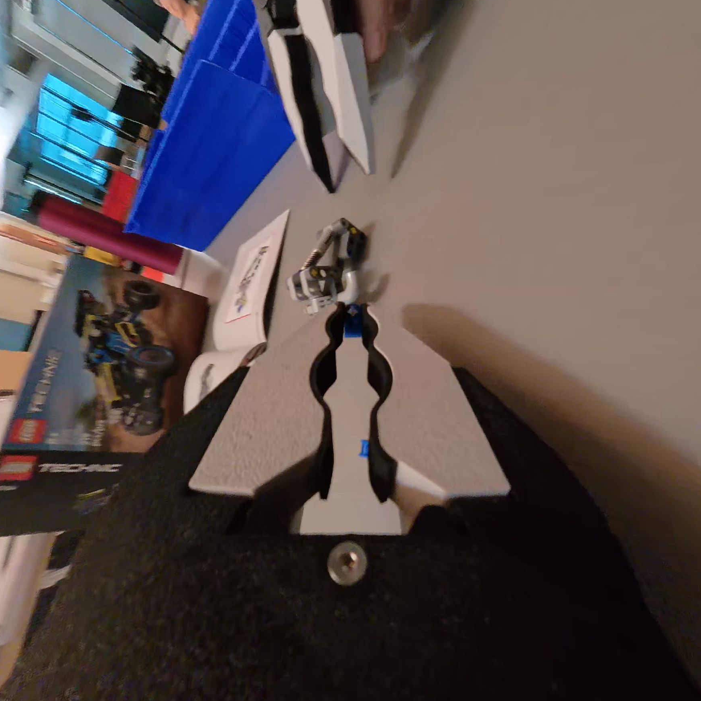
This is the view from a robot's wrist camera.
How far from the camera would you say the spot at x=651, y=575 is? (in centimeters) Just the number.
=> 8.5
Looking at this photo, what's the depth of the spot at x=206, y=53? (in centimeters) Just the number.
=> 42.6
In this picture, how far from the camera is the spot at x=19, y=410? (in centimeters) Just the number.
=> 28.1
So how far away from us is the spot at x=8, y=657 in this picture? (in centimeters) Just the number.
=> 30.5
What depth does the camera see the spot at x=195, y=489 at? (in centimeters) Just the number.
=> 6.5
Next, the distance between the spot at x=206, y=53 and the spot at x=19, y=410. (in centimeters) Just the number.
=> 48.4
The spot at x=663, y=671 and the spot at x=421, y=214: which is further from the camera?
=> spot at x=421, y=214
